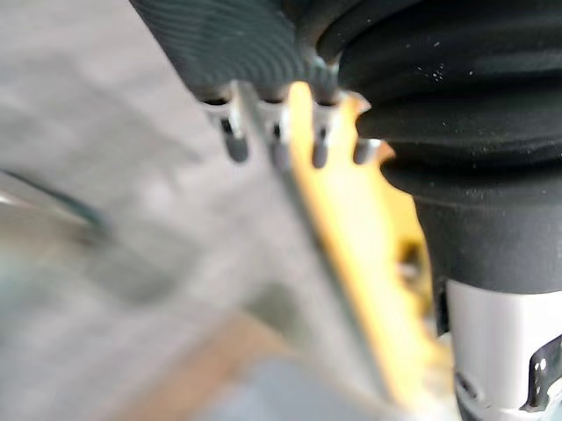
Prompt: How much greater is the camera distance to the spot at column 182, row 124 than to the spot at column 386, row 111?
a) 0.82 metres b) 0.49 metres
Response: b

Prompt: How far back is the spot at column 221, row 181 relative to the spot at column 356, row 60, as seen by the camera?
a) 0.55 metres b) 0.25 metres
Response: a

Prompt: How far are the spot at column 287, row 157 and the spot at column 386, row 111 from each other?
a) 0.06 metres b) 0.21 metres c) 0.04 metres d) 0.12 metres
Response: d

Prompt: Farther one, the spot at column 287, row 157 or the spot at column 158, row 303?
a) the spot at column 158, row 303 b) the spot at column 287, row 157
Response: a

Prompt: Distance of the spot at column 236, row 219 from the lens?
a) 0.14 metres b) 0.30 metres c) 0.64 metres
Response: c

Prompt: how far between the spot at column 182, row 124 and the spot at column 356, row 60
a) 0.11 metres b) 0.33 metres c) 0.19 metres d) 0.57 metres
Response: d

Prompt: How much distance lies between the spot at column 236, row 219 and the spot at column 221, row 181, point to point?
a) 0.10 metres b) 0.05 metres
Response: a

